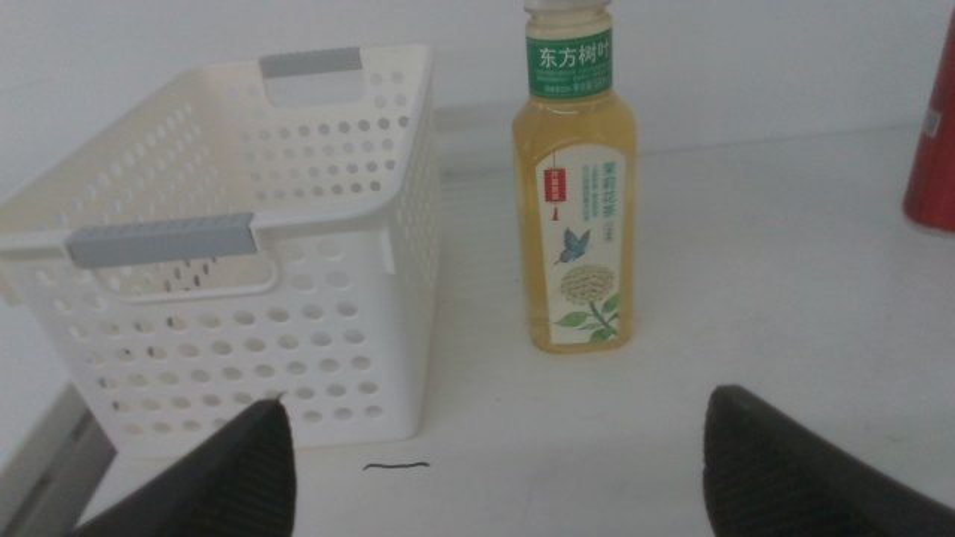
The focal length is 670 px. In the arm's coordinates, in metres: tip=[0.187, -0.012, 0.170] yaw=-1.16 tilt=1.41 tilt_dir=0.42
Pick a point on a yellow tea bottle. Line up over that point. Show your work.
Yellow tea bottle: pixel (575, 126)
Where the gripper would land: below the image
Offset right in the image ≈ 0.041 m
Offset up in the image ≈ 0.220 m
Image right, in the arm's axes = (cos(yaw), sin(yaw)) = (cos(-1.16), sin(-1.16)) = (0.399, -0.917)
Image up, in the arm's axes = (-sin(yaw), cos(yaw)) = (0.917, 0.399)
Move = offset right × image right + offset up × image up = 0.041 × (0.399, -0.917) + 0.220 × (0.917, 0.399) = (0.218, 0.050) m
Target = tip + move = (0.187, -0.012) + (0.218, 0.050) = (0.405, 0.038) m
Length of the move = √(0.218² + 0.050²) = 0.224 m
Lined up before moving (within 0.02 m)? 0.224 ≥ 0.02, so no
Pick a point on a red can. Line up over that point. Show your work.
Red can: pixel (930, 194)
Where the gripper would land: below the image
Offset right in the image ≈ 0.281 m
Offset up in the image ≈ 0.307 m
Image right, in the arm's axes = (cos(yaw), sin(yaw)) = (cos(-1.16), sin(-1.16)) = (0.399, -0.917)
Image up, in the arm's axes = (-sin(yaw), cos(yaw)) = (0.917, 0.399)
Move = offset right × image right + offset up × image up = 0.281 × (0.399, -0.917) + 0.307 × (0.917, 0.399) = (0.394, -0.135) m
Target = tip + move = (0.187, -0.012) + (0.394, -0.135) = (0.581, -0.147) m
Length of the move = √(0.394² + (-0.135)²) = 0.416 m
Lined up before moving (within 0.02 m)? 0.416 ≥ 0.02, so no
